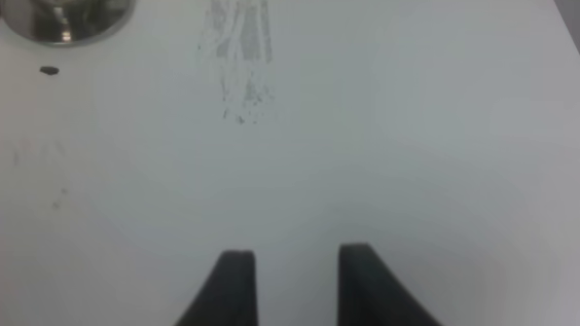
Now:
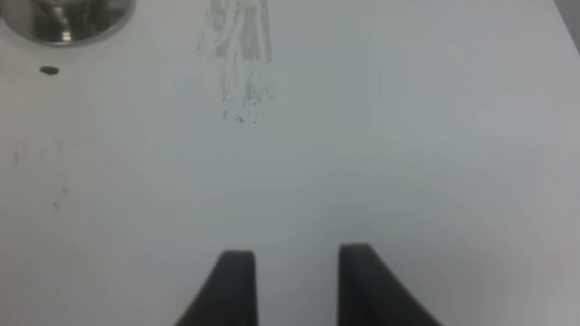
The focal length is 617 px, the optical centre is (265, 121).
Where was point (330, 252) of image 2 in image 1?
[330, 252]
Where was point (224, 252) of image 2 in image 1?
[224, 252]
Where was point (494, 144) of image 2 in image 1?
[494, 144]
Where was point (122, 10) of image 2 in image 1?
[122, 10]
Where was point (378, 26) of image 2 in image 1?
[379, 26]
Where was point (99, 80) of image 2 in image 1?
[98, 80]
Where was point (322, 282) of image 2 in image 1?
[322, 282]
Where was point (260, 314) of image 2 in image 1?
[260, 314]
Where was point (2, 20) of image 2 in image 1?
[2, 20]
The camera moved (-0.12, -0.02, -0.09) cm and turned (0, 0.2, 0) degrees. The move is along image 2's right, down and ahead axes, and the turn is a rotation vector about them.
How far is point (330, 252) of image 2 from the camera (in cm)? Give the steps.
Same point in image 1: (330, 252)
Lens distortion: small
With the camera's turn undone = (330, 252) rotated by (0, -0.2, 0) degrees = (328, 252)
Parallax in x = 328 − 330 = -2 px, too small to triangulate
Depth ≈ 37.5 cm
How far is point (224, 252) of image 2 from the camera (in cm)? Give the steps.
Same point in image 1: (224, 252)
Lens distortion: small
With the camera's turn undone = (224, 252) rotated by (0, -0.2, 0) degrees = (222, 252)
Parallax in x = 222 − 224 = -2 px, too small to triangulate
Depth ≈ 36.4 cm
